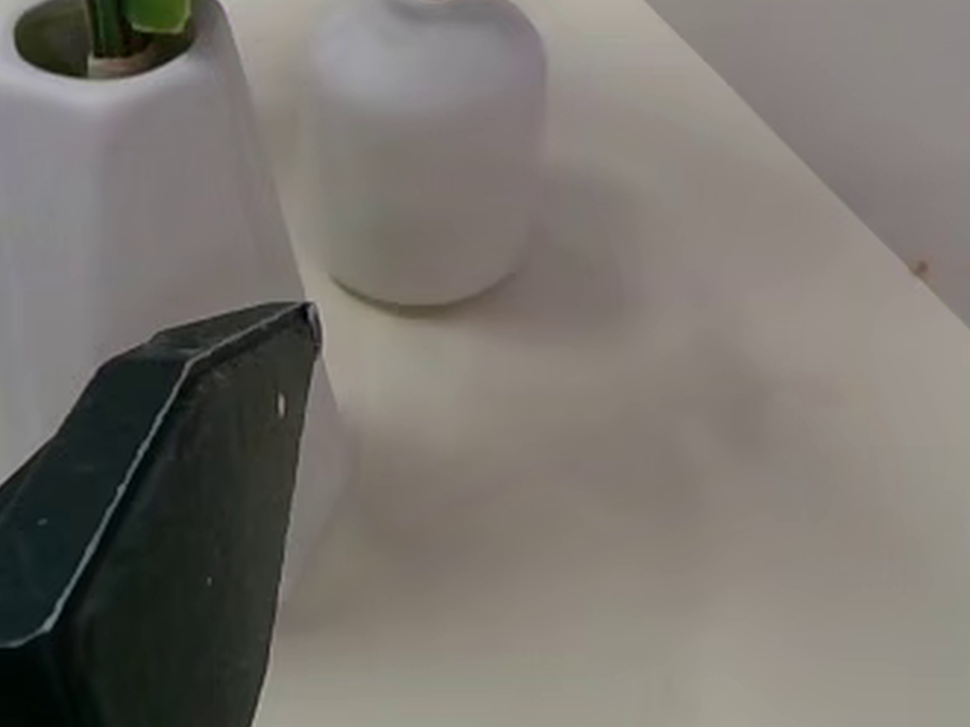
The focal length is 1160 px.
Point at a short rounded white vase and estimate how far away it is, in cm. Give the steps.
Pixel: (426, 95)
Edges: (309, 137), (540, 137)
Size in the image = 540 - 309 = 231 px
True size ~ 6.7 cm
Distance = focal length * true size / size in the image = 1160 * 6.7 / 231 = 33.6 cm
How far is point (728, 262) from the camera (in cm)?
39.8
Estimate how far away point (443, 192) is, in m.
0.324
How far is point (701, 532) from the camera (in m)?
0.314
